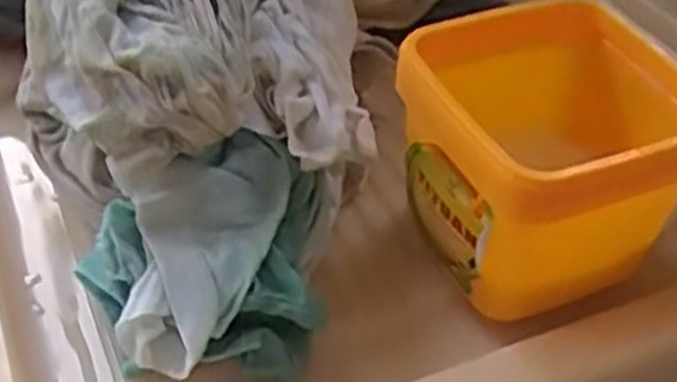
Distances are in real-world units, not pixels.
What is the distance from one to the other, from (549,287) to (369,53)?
179 mm

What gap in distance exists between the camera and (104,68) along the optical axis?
390 millimetres

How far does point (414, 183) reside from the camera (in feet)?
1.48

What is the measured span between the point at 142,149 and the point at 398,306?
14.7 cm

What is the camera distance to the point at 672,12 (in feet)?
2.16

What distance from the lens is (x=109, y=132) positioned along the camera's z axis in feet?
1.34

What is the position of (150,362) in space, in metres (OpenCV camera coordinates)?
(-0.081, 0.073, 0.381)

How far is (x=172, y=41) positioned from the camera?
1.314 ft

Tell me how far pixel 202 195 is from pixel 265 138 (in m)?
0.04

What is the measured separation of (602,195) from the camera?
38.1cm

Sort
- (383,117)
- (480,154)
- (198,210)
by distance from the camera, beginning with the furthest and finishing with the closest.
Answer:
1. (383,117)
2. (198,210)
3. (480,154)

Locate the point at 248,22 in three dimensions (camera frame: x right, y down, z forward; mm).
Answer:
(-45, -84, 442)

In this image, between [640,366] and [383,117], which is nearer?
[640,366]

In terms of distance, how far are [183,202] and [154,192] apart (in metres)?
0.01

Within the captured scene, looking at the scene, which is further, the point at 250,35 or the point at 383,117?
the point at 383,117

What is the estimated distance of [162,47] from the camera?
0.40 m

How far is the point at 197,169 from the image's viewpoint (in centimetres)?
42.8

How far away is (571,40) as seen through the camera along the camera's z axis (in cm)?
44.8

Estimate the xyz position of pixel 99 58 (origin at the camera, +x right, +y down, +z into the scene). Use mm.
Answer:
(-105, -58, 388)

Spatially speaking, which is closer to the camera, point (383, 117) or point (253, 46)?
point (253, 46)

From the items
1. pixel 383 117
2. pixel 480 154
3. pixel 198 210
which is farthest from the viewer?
pixel 383 117

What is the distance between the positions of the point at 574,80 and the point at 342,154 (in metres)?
0.13

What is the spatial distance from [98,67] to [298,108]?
9.7cm
